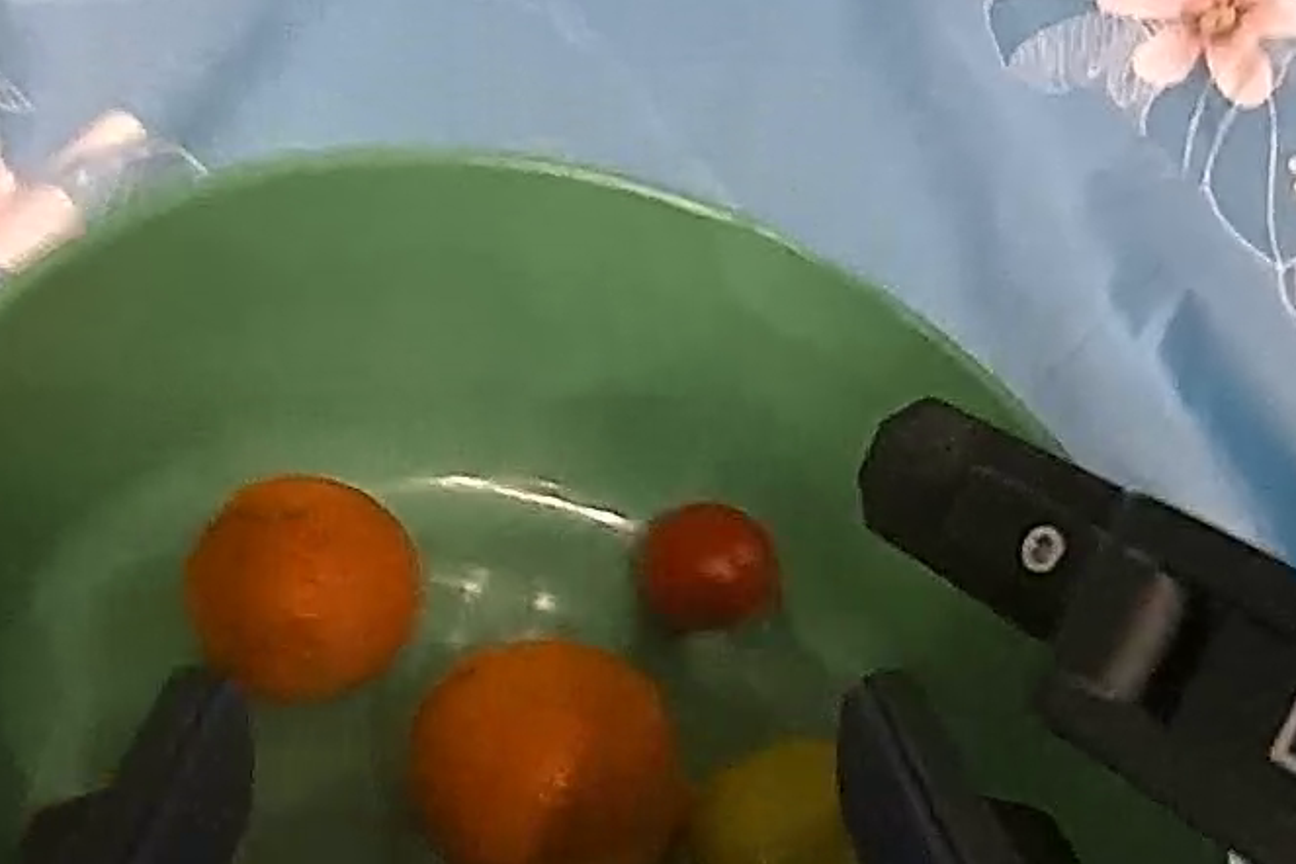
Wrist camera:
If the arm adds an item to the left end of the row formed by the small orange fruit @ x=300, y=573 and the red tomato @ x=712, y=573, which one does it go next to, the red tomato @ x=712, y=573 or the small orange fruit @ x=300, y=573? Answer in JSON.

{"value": "the small orange fruit"}

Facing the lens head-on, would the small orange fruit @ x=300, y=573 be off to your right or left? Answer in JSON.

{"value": "right"}

